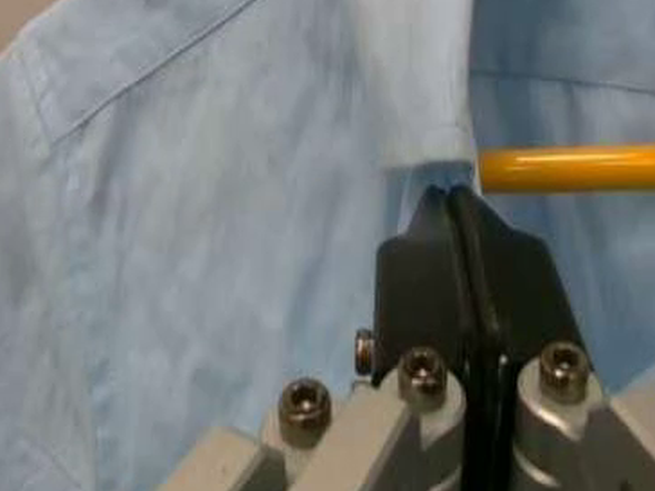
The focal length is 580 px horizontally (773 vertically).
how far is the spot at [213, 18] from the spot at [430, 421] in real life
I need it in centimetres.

15.2

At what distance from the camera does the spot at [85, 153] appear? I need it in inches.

8.7

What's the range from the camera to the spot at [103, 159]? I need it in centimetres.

22.0

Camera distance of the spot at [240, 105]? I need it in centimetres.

20.8

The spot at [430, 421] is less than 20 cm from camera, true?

yes

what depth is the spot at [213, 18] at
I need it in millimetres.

208

